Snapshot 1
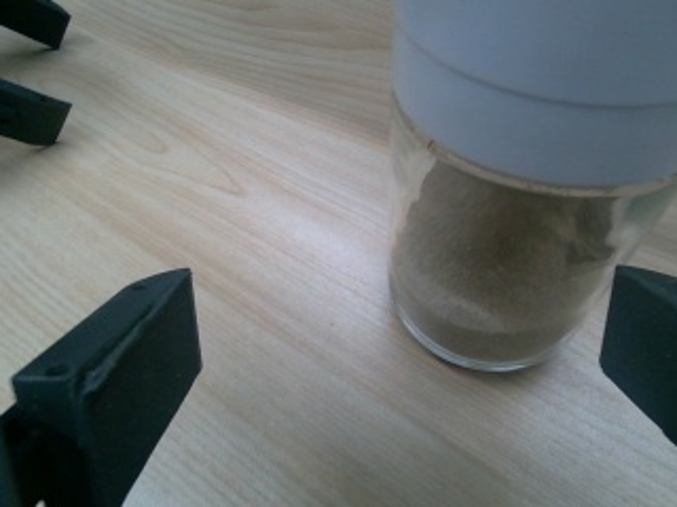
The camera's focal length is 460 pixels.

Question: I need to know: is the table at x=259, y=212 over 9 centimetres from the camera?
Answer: Yep.

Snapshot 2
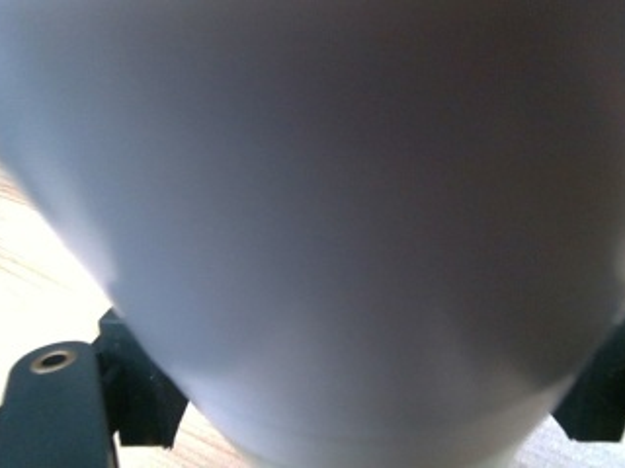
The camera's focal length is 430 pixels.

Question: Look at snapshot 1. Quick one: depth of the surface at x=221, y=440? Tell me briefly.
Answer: Looks like 14.0 centimetres.

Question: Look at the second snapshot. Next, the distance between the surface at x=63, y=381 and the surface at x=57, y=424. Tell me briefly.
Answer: I get 0.8 centimetres.

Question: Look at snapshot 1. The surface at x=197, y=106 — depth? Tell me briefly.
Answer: Estimated at 25.0 centimetres.

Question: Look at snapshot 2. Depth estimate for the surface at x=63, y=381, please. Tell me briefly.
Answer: 6.2 centimetres from the camera.

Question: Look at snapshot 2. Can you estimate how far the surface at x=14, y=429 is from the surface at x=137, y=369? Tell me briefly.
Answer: I get 2.1 centimetres.

